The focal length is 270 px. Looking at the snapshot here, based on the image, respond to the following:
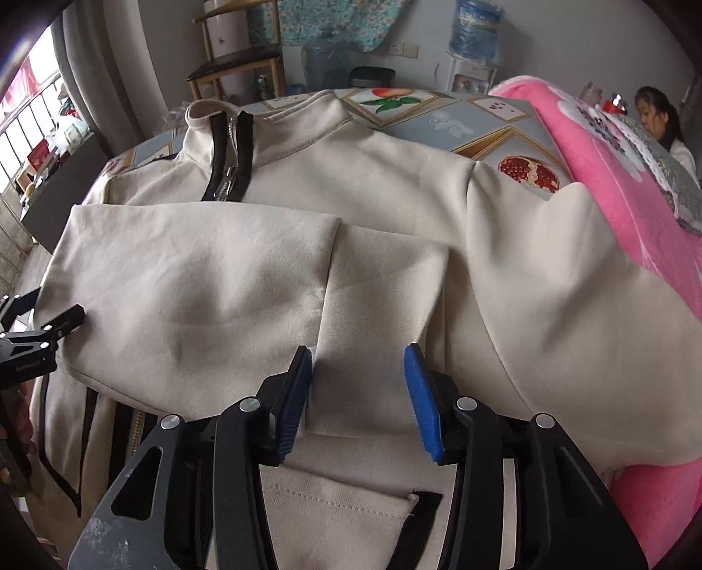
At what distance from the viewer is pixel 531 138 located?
0.200 metres

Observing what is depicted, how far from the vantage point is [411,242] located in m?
0.121

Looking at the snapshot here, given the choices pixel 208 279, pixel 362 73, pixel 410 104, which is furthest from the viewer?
pixel 362 73

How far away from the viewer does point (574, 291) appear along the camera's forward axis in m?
0.104

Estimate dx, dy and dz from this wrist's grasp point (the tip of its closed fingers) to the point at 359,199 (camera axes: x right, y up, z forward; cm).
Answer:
(0.0, 8.5, 1.5)

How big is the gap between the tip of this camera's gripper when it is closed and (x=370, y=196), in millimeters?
90

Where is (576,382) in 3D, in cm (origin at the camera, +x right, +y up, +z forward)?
(10.9, -4.7, 9.5)

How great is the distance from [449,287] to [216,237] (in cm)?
11.5

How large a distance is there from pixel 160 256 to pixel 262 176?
0.257 ft

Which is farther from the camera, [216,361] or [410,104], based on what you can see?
[410,104]

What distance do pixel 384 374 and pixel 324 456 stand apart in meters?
0.041

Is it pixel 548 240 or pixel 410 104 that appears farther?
pixel 410 104

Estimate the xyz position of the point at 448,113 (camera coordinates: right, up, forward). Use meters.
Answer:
(0.096, 0.186, 0.231)

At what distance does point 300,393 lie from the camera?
0.280 feet

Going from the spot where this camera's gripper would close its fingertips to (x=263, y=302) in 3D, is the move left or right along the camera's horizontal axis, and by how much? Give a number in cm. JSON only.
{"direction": "left", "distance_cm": 4.1}

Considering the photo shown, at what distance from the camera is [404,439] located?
93 mm

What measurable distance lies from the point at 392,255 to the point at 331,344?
1.86 inches

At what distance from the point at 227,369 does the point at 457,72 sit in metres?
1.465

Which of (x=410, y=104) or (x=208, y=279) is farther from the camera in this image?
(x=410, y=104)

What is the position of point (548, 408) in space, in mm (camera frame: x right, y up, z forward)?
(90, -57, 94)

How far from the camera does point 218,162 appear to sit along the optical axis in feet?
0.459

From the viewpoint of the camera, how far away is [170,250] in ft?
0.373

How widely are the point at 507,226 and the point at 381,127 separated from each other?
15.6 cm

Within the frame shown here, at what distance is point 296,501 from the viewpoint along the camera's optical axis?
7.6 cm

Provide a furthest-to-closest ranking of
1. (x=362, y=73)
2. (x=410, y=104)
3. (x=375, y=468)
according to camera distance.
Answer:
(x=362, y=73) > (x=410, y=104) > (x=375, y=468)

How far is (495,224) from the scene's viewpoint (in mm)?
134

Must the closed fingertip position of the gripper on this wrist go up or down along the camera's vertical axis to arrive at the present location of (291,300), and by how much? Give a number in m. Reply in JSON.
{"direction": "up", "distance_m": 0.031}
